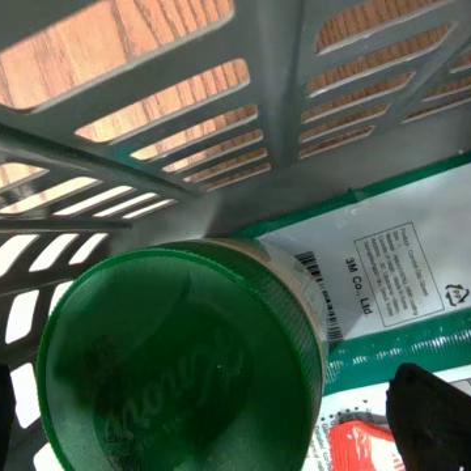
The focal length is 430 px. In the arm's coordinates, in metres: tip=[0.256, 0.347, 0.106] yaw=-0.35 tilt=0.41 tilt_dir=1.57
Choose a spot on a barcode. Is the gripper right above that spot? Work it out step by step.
Barcode: pixel (305, 255)
Going straight down, the gripper lands at: (194, 386)
Gap right in the image: about 0.031 m
Gap up in the image: about 0.022 m
Image right, in the arm's axes = (cos(yaw), sin(yaw)) = (cos(-0.35), sin(-0.35)) = (0.939, -0.343)
Image up, in the arm's axes = (-sin(yaw), cos(yaw)) = (0.343, 0.939)
Move = gap right * image right + gap up * image up = 0.031 * (0.939, -0.343) + 0.022 * (0.343, 0.939) = (0.037, 0.010) m
New position = tip + move = (0.256, 0.347) + (0.037, 0.010) = (0.293, 0.357) m
Distance to move = sqrt(0.037^2 + 0.010^2) = 0.038 m
Lined up (within 0.02 m)? 0.038 >= 0.02, so no
